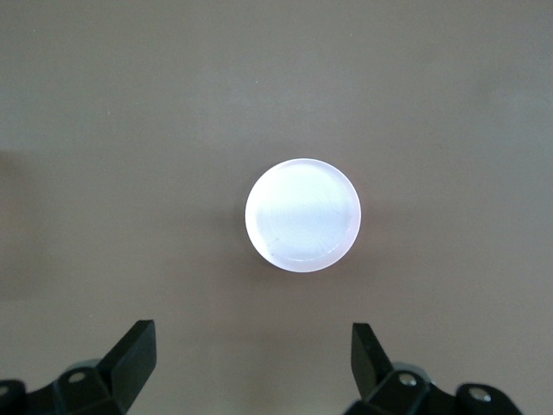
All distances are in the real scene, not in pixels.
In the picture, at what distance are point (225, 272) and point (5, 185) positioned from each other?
39.1cm

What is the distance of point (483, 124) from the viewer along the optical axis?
0.527 metres

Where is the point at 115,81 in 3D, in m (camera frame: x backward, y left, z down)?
(-0.521, 0.257, -0.200)

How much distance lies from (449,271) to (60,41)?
2.393 feet

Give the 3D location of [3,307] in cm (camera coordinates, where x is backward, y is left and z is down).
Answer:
(-58.3, 48.4, 17.3)

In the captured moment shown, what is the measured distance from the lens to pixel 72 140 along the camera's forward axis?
53.6 centimetres

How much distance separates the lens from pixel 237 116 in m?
0.528

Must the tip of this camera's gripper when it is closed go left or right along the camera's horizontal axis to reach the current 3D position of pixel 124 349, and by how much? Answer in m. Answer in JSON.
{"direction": "left", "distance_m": 0.046}

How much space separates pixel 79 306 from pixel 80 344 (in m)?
0.073

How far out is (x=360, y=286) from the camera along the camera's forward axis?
1.876ft

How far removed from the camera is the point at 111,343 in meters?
0.593

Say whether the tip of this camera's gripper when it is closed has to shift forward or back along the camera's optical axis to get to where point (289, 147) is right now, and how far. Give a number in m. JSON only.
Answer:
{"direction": "forward", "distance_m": 0.371}

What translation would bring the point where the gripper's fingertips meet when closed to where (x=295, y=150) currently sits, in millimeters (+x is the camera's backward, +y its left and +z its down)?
(-372, -38, -153)

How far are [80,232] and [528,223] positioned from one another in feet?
2.464

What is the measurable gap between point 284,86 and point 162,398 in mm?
589

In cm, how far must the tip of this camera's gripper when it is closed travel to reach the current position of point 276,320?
44.1

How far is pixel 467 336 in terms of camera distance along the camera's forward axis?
1.913ft

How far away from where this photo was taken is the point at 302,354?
0.592m

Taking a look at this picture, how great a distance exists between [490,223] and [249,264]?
16.10 inches

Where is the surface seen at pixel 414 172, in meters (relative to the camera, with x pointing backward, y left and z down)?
(-0.540, -0.220, -0.059)

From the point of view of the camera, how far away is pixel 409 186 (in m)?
0.544

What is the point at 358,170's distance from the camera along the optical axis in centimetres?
54.0

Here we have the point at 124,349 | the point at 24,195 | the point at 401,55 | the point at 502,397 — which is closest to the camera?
the point at 502,397

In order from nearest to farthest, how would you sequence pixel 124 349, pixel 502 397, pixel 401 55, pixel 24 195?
pixel 502 397
pixel 124 349
pixel 401 55
pixel 24 195

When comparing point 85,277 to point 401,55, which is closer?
point 401,55

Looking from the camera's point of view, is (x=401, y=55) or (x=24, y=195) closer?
(x=401, y=55)

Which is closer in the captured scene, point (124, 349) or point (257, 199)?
point (124, 349)
